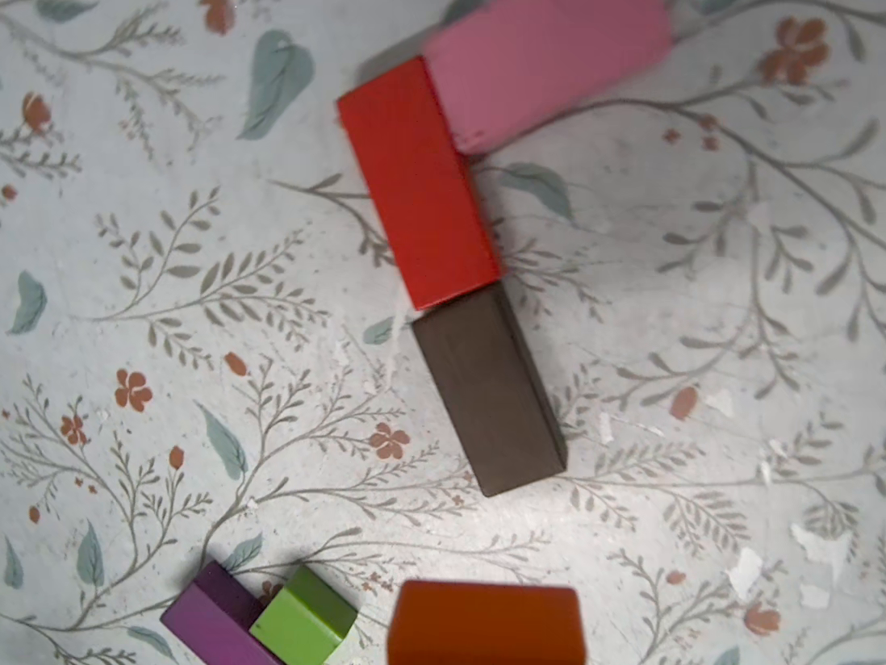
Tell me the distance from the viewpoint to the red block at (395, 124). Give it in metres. It's roughly 0.153 metres from the lens.
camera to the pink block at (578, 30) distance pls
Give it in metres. Maybe 0.138 metres.
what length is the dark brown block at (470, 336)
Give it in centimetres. 5.9 centimetres.
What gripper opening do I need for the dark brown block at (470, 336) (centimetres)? 3.1 centimetres
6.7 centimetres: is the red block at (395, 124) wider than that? No.
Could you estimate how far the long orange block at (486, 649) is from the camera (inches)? Somewhere near 2.9 inches.
